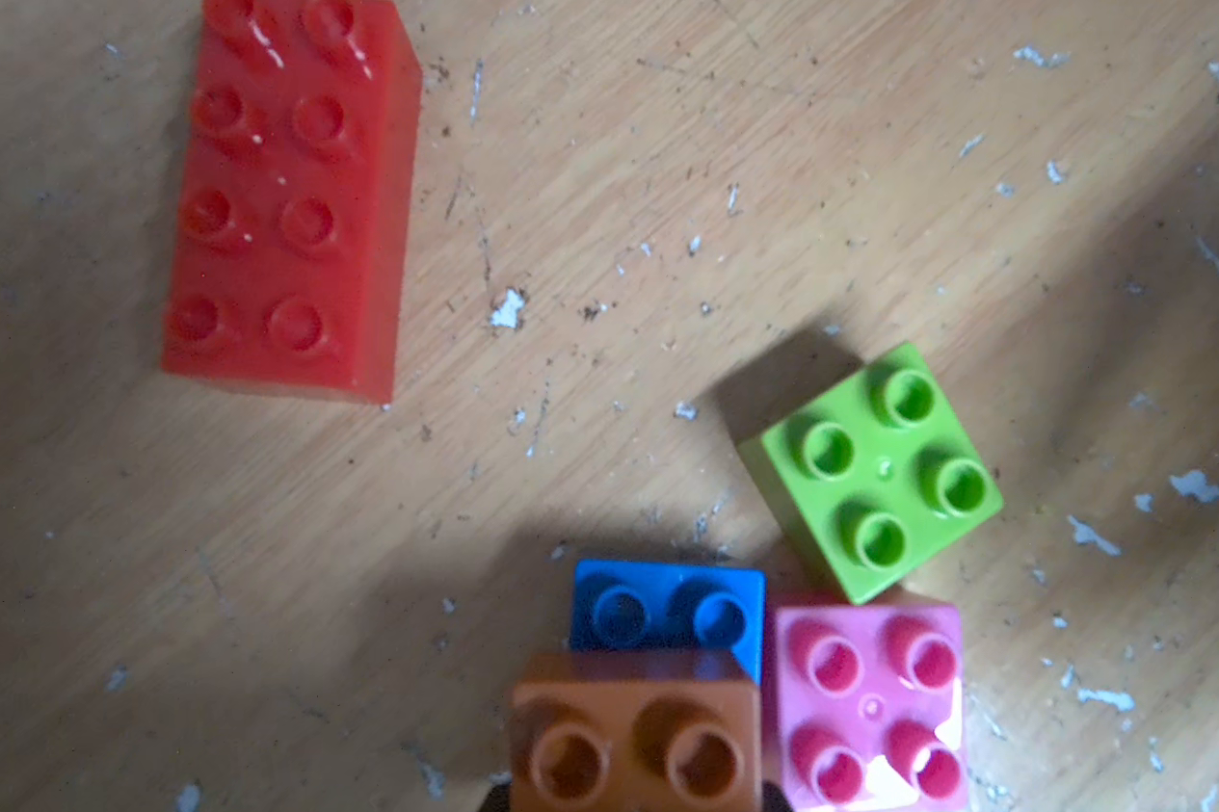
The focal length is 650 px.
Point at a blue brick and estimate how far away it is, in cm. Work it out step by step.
Position in the image: (642, 605)
Opposite edges: (574, 610), (763, 626)
Apparent span = √((763 − 574)² + (626 − 610)²) = 190 px
Actual span ≈ 3.0 cm
Depth = focal length × actual span ÷ apparent span = 650 × 3.0 ÷ 190 = 10.3 cm
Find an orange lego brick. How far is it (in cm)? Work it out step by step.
Position in the image: (635, 730)
Opposite edges: (510, 806), (760, 802)
Apparent span = √((760 − 510)² + (806 − 802)²) = 250 px
Actual span ≈ 3.1 cm
Depth = focal length × actual span ÷ apparent span = 650 × 3.1 ÷ 250 = 8.1 cm
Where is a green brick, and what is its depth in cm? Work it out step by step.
Position in the image: (873, 481)
Opposite edges: (822, 394), (926, 561)
Apparent span = √((926 − 822)² + (561 − 394)²) = 197 px
Actual span ≈ 3.1 cm
Depth = focal length × actual span ÷ apparent span = 650 × 3.1 ÷ 197 = 10.2 cm
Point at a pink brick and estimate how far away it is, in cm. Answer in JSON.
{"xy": [861, 690], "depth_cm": 10.6}
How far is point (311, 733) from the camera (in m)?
0.118
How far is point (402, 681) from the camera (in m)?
0.119
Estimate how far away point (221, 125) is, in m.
0.103
